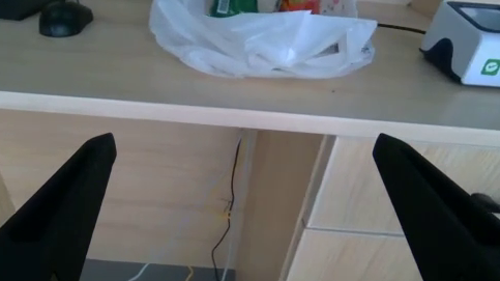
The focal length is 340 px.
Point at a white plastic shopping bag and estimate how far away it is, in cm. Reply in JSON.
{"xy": [295, 44], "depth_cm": 28.0}
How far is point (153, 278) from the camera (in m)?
1.132
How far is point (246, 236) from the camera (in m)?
0.838
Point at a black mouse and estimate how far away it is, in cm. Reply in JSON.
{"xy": [67, 17], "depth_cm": 42.0}
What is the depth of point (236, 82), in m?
0.348
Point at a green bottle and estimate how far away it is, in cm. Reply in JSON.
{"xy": [235, 1], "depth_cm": 44.1}
